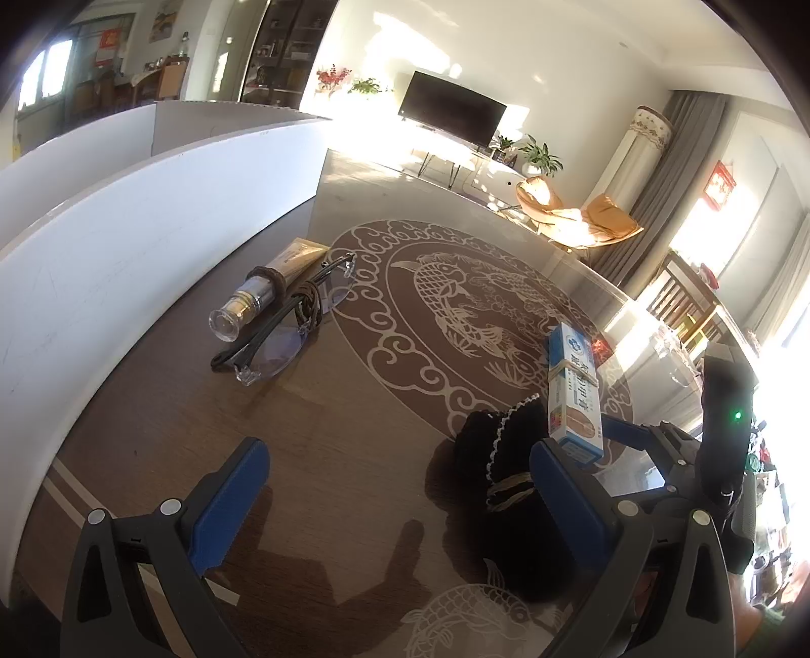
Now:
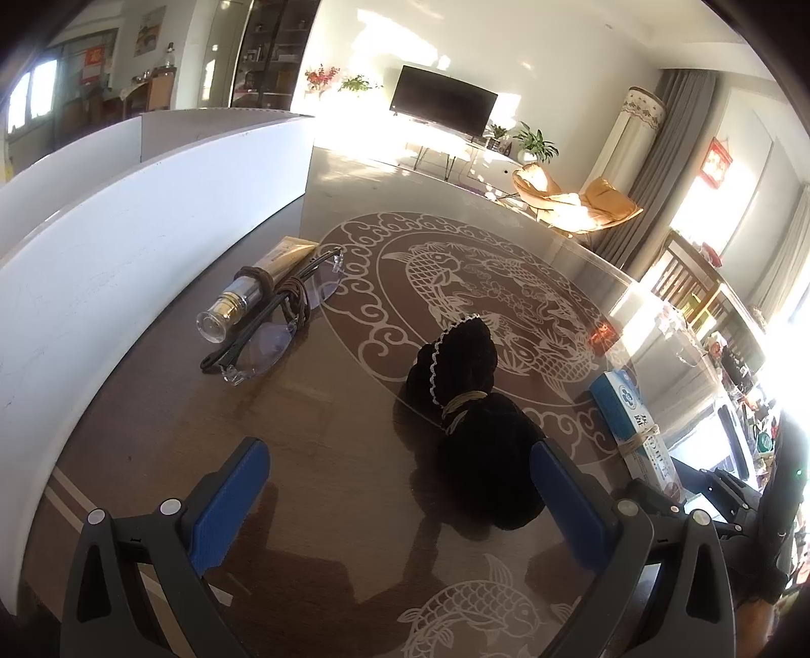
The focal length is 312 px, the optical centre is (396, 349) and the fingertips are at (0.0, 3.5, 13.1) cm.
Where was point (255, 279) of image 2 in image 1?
[269, 280]
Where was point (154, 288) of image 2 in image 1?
[166, 281]
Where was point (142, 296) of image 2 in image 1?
[154, 288]
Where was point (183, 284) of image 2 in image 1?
[194, 279]
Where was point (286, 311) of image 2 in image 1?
[298, 313]
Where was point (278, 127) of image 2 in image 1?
[296, 128]
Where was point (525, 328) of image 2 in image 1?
[526, 342]
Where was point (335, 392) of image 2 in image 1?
[345, 397]
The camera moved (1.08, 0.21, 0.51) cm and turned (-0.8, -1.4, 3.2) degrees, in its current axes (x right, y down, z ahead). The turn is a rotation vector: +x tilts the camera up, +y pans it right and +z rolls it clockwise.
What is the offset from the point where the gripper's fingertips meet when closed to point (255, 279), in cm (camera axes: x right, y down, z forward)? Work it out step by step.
Match in image 1: (269, 280)
Lens distortion: too large to triangulate
Depth by eye: about 18.1 cm
Right of the camera: about -9.0 cm
Down from the camera: about -4.5 cm
From the fingertips = (right, down, depth) - fingertips = (-9.0, -4.5, 18.1) - (0.0, 3.5, 13.1) = (-9.0, -8.0, 5.0) cm
If I closed now, would that point be between the fingertips? no
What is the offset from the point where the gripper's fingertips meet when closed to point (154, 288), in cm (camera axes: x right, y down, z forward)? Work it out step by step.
Match in image 1: (166, 281)
Lens distortion: too large to triangulate
Depth by eye: about 15.2 cm
Right of the camera: about -15.5 cm
Down from the camera: about -3.9 cm
From the fingertips = (right, down, depth) - fingertips = (-15.5, -3.9, 15.2) - (0.0, 3.5, 13.1) = (-15.5, -7.4, 2.1) cm
If I closed now, would that point be between the fingertips? no
